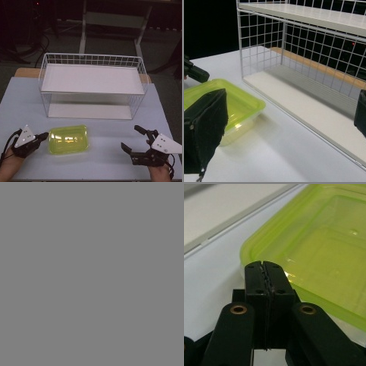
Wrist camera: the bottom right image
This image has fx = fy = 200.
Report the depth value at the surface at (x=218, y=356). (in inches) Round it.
about 2 inches
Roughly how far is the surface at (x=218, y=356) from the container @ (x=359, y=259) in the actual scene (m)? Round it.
about 0.18 meters
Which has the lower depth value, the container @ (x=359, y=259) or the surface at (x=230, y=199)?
the container @ (x=359, y=259)
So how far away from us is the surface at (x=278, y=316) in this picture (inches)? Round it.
about 3 inches
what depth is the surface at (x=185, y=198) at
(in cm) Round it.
about 23 centimeters
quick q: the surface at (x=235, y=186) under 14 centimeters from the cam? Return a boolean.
false
